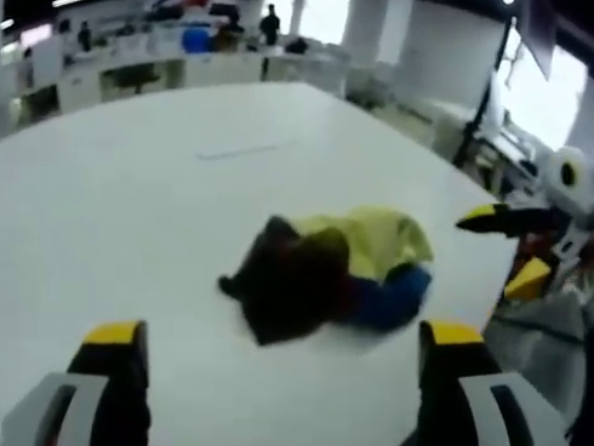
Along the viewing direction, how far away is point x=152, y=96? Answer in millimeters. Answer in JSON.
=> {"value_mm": 772}
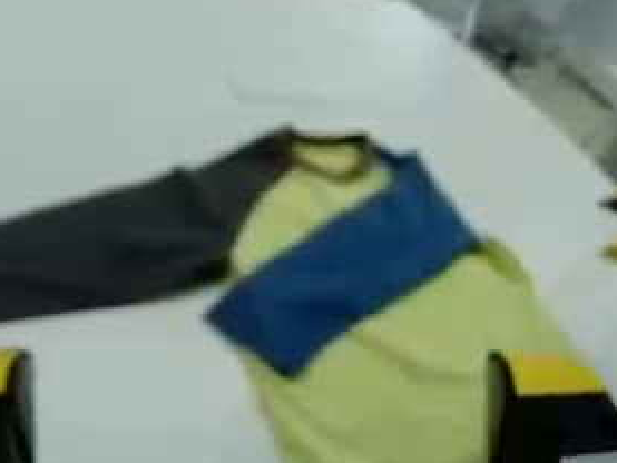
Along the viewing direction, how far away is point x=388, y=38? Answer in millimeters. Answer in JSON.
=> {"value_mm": 998}
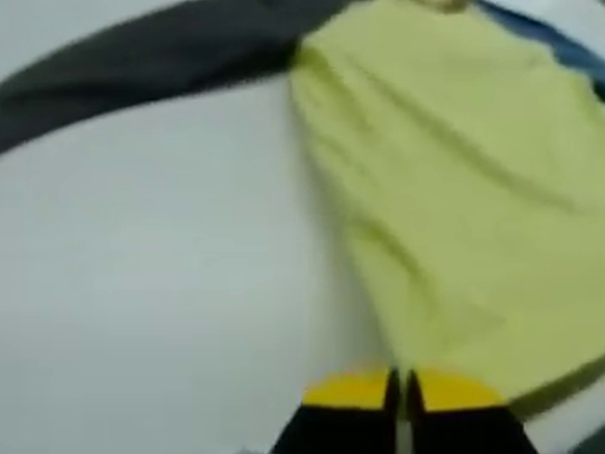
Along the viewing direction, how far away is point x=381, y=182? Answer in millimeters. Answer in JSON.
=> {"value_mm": 200}
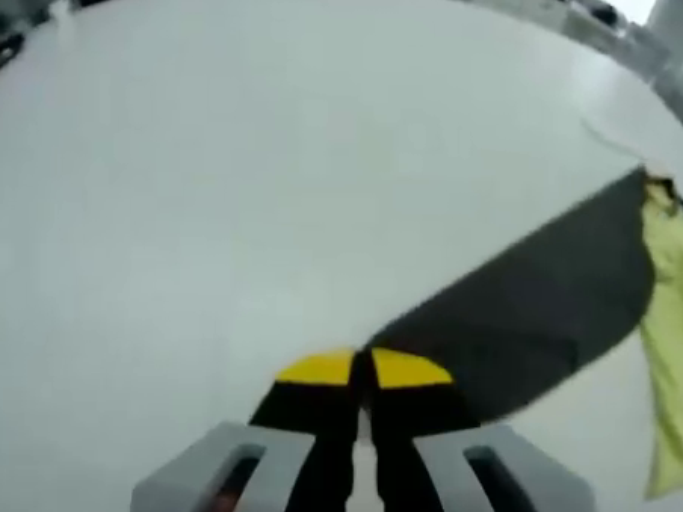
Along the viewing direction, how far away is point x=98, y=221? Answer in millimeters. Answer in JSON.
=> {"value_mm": 211}
